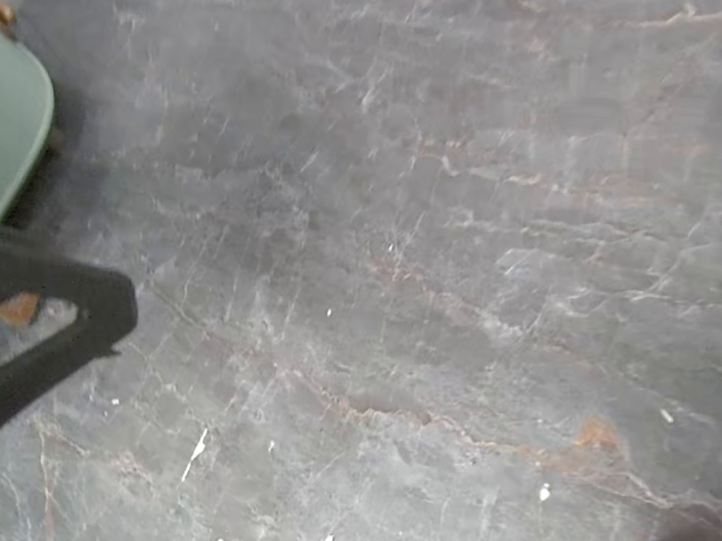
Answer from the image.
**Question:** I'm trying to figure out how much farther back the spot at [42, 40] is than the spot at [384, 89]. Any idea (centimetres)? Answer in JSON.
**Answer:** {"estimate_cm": 13.0}

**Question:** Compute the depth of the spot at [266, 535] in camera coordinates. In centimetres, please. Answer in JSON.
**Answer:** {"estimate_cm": 25.5}

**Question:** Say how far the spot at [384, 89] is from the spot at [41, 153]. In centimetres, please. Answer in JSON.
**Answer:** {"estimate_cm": 21.3}

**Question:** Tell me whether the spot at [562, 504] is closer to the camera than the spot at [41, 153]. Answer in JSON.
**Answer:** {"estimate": true}

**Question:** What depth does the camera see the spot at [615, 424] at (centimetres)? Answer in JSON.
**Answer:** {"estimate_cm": 21.7}

